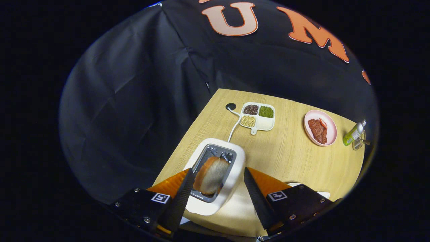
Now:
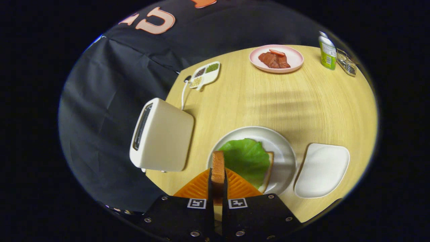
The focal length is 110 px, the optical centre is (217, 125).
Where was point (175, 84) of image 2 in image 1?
[212, 105]
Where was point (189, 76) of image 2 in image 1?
[233, 104]
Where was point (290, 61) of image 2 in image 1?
[328, 135]
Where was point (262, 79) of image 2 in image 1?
[306, 147]
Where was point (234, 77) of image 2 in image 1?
[287, 134]
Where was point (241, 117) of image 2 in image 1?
[286, 176]
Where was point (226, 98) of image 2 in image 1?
[278, 155]
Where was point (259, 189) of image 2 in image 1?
hidden
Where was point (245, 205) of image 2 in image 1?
on the gripper
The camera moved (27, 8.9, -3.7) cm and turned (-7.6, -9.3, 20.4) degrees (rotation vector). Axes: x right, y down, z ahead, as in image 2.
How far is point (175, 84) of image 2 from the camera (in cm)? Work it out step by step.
Match in image 1: (212, 105)
Lens distortion: too large to triangulate
Depth ≈ 61.3 cm
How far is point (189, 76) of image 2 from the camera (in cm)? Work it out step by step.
Match in image 1: (233, 104)
Lens distortion: too large to triangulate
Depth ≈ 56.1 cm
